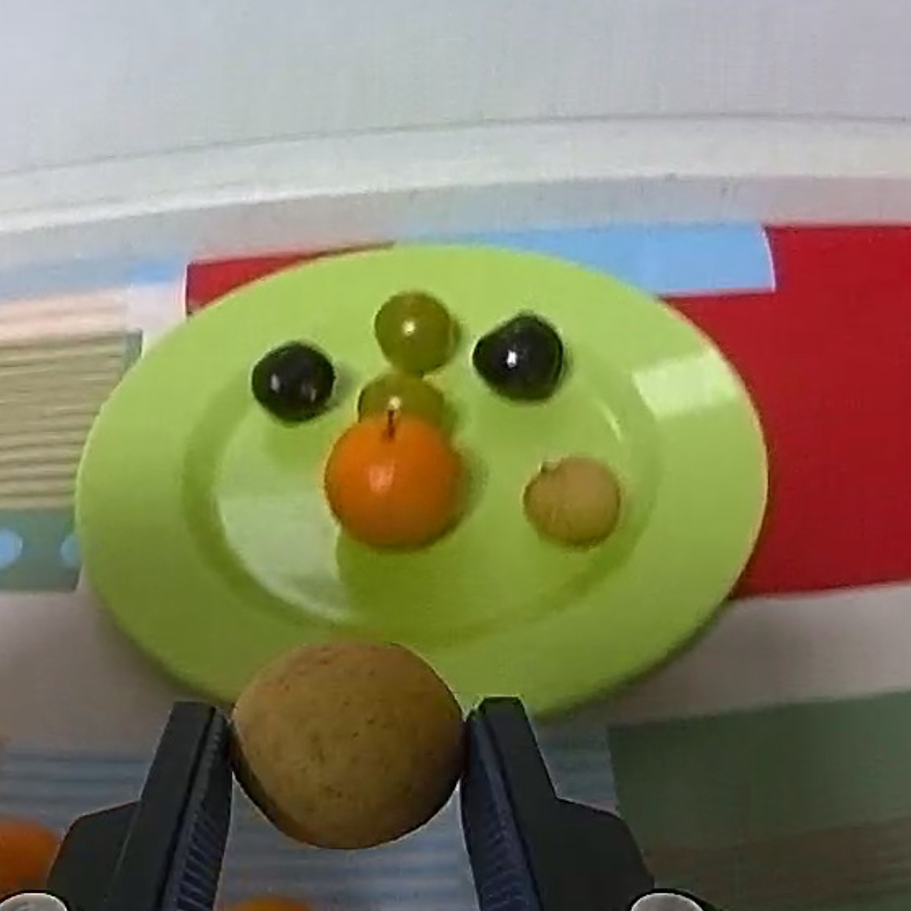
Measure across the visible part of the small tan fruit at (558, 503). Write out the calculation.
True size ≈ 2.9 cm
Endpoints: (523, 503), (622, 503)
Apparent size = 622 − 523 = 99 px
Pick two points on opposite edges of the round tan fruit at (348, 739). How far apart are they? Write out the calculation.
True size ≈ 2.5 cm
Endpoints: (348, 638), (348, 851)
Apparent size = 851 − 638 = 213 px
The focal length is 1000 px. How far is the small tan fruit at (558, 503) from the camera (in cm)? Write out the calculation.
Distance = focal length × true size ÷ apparent size = 1000 × 2.9 ÷ 99 = 29.3 cm
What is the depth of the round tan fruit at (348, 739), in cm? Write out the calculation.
Distance = focal length × true size ÷ apparent size = 1000 × 2.5 ÷ 213 = 11.7 cm
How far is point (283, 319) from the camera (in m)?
0.370
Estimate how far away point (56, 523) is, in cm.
32.7
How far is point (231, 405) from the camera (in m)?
0.347
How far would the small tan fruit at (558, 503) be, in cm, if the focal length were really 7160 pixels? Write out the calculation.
Distance = focal length × true size ÷ apparent size = 7160 × 2.9 ÷ 99 = 209.7 cm
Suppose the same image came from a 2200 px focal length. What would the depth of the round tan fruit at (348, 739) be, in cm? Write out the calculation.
Distance = focal length × true size ÷ apparent size = 2200 × 2.5 ÷ 213 = 25.8 cm
